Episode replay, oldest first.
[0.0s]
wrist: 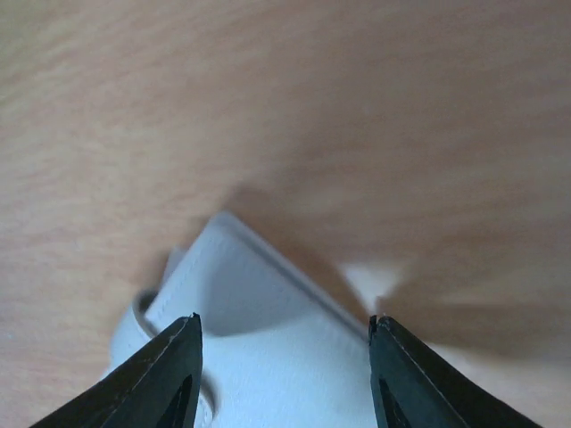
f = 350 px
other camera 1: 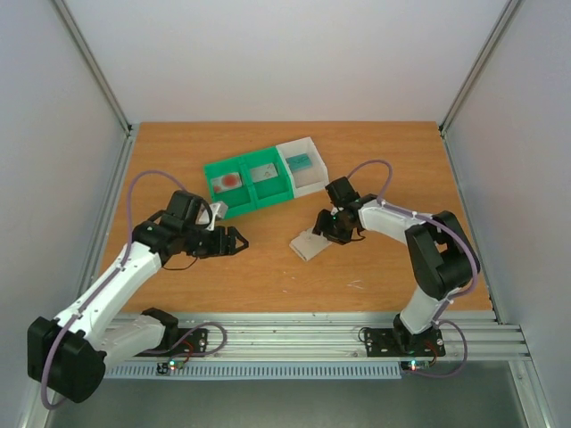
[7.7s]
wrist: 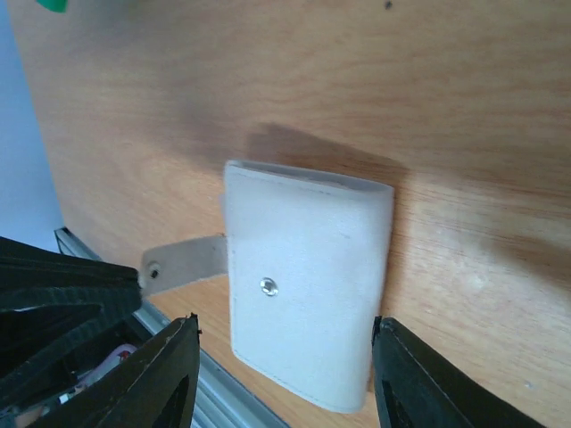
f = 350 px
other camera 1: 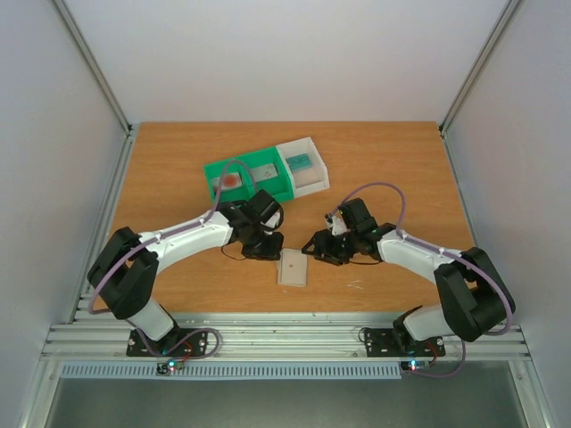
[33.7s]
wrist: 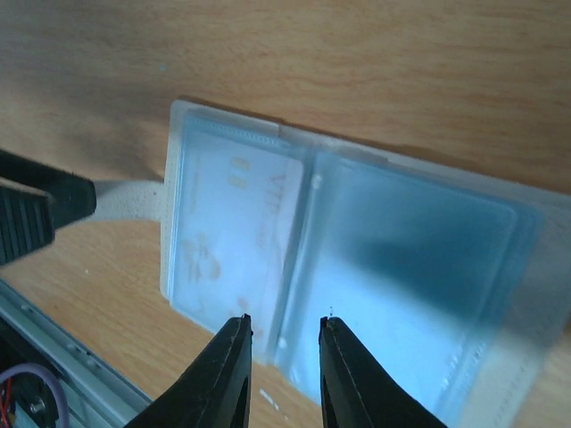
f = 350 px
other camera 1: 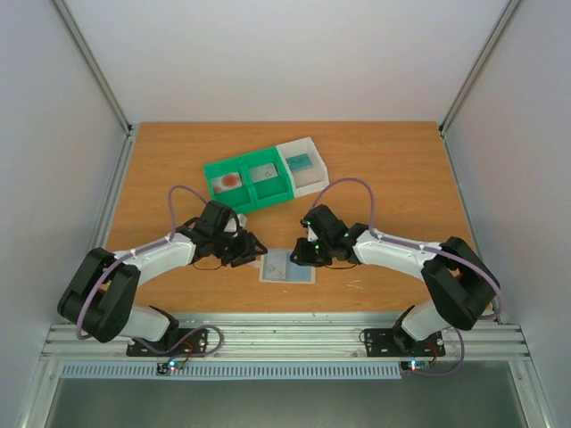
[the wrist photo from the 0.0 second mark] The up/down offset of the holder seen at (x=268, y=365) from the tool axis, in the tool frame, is 1.8 cm down.
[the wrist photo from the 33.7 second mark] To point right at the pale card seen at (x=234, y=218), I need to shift 2.1 cm left and 0.7 cm up.
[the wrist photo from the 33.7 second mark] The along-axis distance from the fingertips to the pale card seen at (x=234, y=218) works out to 5.7 cm.
